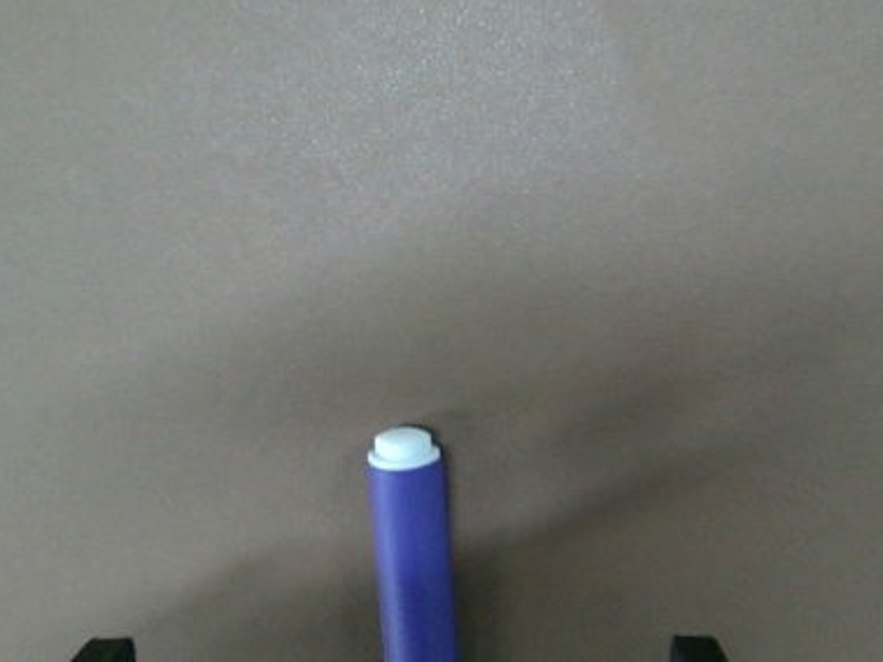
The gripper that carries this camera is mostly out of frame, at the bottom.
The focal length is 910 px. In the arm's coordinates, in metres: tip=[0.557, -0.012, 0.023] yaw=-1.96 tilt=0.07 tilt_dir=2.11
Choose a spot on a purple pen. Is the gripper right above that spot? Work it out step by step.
Purple pen: at (404, 469)
Spot straight below the gripper: (415, 605)
Offset right in the picture ≈ -0.002 m
Offset up in the picture ≈ 0.028 m
Picture right, in the arm's axes = (cos(yaw), sin(yaw)) = (cos(-1.96), sin(-1.96)) = (-0.379, -0.925)
Picture up, in the arm's axes = (-sin(yaw), cos(yaw)) = (0.925, -0.379)
Move = offset right · picture right + offset up · picture up = -0.002 · (-0.379, -0.925) + 0.028 · (0.925, -0.379) = (0.027, -0.009) m
Goal = tip + move = (0.557, -0.012) + (0.027, -0.009) = (0.584, -0.021) m
Length of the move = √(0.027² + (-0.009)²) = 0.028 m
Lined up (within 0.02 m)? 0.028 ≥ 0.02, so no
